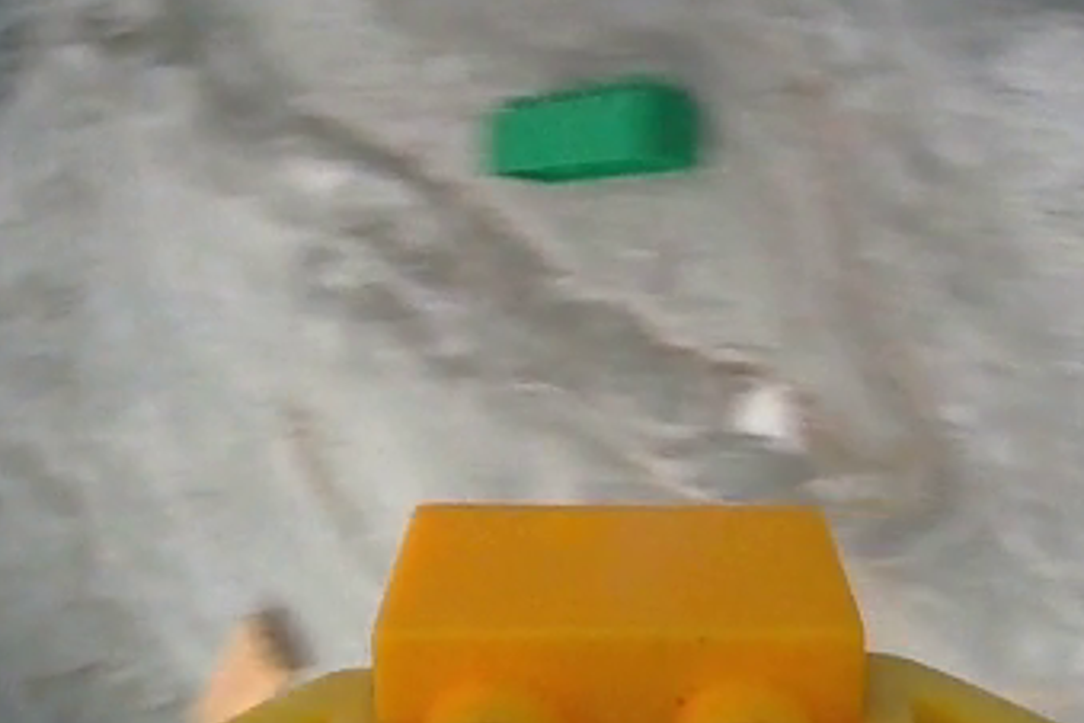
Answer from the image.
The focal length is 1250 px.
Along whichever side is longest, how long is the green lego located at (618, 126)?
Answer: ~7 cm
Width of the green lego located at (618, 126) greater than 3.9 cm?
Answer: No
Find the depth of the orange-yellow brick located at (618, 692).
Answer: ~8 cm
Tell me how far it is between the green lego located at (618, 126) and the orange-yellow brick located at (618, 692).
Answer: ~28 cm
